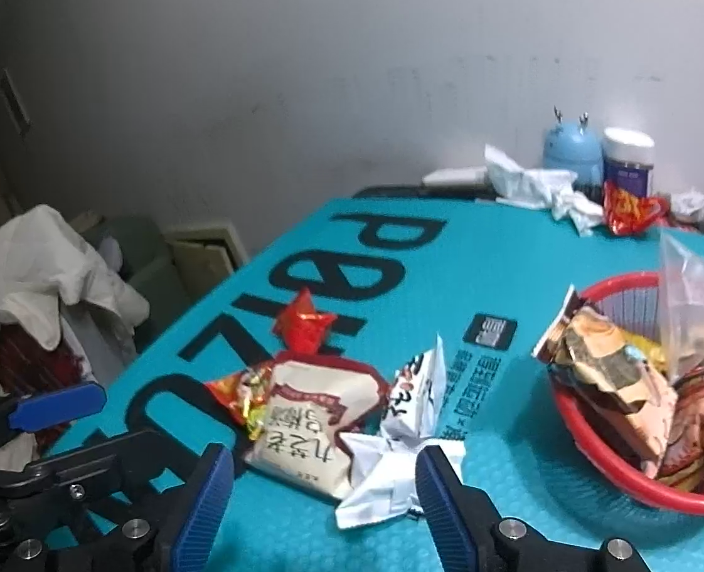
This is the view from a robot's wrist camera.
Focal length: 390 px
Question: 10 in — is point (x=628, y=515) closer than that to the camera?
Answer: Yes

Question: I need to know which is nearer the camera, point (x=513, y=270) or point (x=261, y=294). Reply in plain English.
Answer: Point (x=513, y=270) is nearer.

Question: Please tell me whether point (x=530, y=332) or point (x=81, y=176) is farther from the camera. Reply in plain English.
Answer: Point (x=81, y=176) is the farther one.

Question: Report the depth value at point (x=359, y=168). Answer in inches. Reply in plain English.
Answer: Roughly 26.8 in from the viewpoint.

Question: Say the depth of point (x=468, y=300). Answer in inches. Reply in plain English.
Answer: Roughly 13.3 in from the viewpoint.

